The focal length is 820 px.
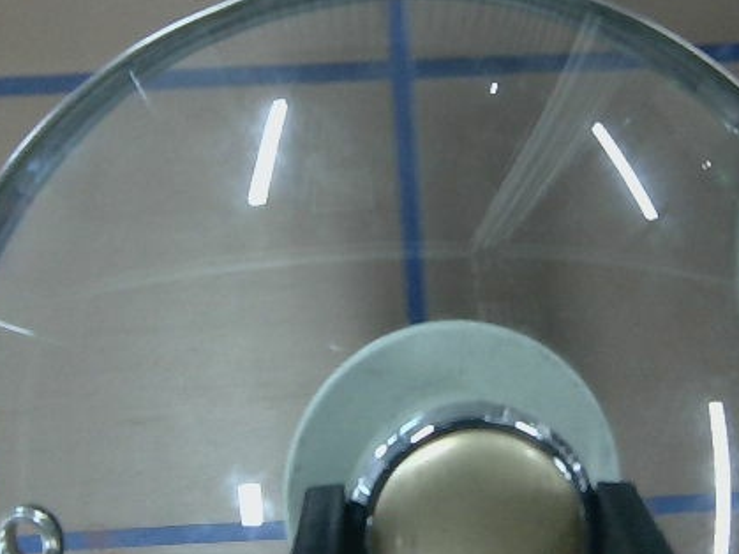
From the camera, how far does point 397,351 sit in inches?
6.97

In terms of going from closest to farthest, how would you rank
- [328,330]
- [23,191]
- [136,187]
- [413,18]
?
1. [23,191]
2. [136,187]
3. [413,18]
4. [328,330]

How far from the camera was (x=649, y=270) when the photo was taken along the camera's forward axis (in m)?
0.40

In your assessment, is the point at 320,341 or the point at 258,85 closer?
the point at 258,85

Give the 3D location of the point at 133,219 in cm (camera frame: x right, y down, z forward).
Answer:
(-10.9, -2.7, 38.2)

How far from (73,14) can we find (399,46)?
16.4cm

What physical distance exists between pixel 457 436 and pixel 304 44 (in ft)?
0.96

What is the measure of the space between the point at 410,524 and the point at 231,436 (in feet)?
0.98

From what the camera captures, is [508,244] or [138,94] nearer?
[138,94]

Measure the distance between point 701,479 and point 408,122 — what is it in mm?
220

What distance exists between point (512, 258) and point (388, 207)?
0.225ft

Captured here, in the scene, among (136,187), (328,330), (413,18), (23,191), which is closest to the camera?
(23,191)

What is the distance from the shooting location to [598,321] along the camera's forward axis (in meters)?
0.41

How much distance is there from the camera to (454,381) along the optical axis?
0.17 metres

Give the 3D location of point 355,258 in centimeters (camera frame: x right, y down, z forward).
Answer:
(-0.7, -1.0, 42.0)

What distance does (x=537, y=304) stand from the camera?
0.42 metres

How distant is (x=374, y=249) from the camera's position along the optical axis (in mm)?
420

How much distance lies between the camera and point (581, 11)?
208 millimetres

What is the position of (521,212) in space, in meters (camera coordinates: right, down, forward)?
(0.077, -0.033, 0.409)

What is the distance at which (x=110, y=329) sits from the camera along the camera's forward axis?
411 millimetres

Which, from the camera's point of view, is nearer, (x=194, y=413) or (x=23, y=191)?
(x=23, y=191)

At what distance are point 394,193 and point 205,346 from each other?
124 mm

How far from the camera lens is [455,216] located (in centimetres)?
41.5
